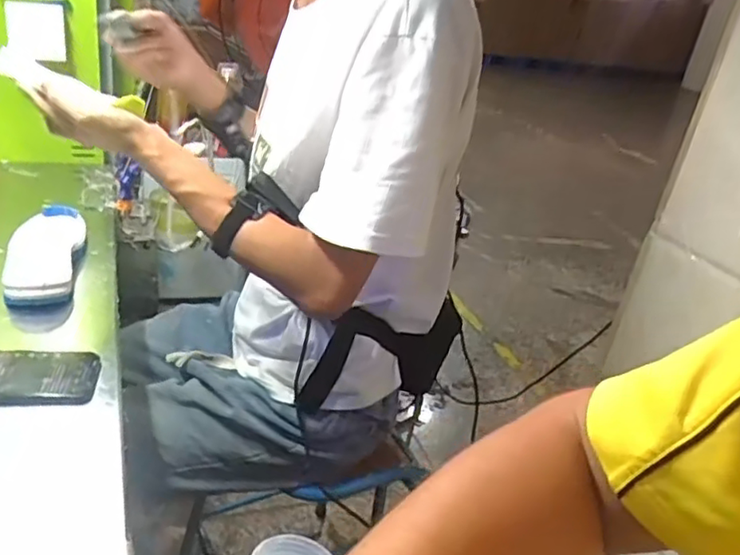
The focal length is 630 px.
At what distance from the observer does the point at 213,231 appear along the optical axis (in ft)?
2.059

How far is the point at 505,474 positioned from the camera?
344 millimetres

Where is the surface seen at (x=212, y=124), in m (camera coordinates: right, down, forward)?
(-0.206, -0.199, 0.806)

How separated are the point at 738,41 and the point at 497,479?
462mm

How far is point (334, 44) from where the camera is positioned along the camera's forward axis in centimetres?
67.6

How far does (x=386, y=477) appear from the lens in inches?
33.19

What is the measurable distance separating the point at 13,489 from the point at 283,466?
0.348m

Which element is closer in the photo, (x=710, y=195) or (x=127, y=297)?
(x=710, y=195)

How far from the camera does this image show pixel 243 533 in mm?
1276

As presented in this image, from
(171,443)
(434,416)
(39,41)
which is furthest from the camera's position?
(434,416)

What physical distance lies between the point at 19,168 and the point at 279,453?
0.717 meters

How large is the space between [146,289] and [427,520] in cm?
91.2

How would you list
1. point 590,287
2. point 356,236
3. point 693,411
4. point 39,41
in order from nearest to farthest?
point 693,411, point 356,236, point 39,41, point 590,287

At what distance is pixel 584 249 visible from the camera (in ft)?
9.200

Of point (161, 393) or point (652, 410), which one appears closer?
point (652, 410)

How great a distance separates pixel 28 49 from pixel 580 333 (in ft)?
6.033

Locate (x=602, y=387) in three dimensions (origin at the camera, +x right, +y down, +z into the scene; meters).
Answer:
(0.136, 0.064, 0.378)

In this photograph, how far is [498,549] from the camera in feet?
1.080

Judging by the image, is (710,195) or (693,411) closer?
(693,411)

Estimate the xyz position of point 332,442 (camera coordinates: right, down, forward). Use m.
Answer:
(-0.047, 0.205, 0.777)

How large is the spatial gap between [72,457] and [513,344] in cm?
171.5

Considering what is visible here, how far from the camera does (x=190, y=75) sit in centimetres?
77.1

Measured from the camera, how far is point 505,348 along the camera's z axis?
6.675 ft
